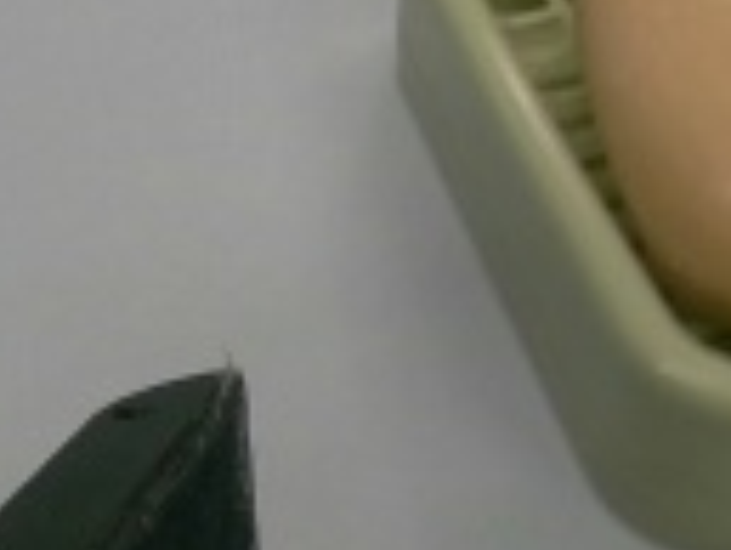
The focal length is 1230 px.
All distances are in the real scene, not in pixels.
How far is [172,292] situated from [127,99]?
46mm

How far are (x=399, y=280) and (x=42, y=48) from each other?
0.09 m

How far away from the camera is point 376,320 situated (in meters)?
0.19

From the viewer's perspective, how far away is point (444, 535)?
0.17m

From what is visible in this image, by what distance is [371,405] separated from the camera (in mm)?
180

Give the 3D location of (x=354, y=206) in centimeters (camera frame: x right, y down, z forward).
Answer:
(-0.1, -1.1, 20.6)

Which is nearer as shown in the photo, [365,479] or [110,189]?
[365,479]

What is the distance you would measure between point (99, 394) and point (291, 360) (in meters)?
0.03

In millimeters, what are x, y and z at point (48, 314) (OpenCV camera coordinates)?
(-48, 7, 197)

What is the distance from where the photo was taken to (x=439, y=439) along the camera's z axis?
175 millimetres

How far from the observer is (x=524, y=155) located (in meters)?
0.17

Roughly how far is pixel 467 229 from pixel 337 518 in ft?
0.18

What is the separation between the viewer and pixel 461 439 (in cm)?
17.4

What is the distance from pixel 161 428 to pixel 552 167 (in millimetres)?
84

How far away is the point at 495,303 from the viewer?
0.19 metres

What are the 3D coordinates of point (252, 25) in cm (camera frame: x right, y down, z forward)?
(-2.0, -4.6, 23.8)

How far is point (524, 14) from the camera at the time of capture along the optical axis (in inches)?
8.41

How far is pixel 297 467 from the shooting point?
6.85 inches

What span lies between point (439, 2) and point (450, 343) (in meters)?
0.05
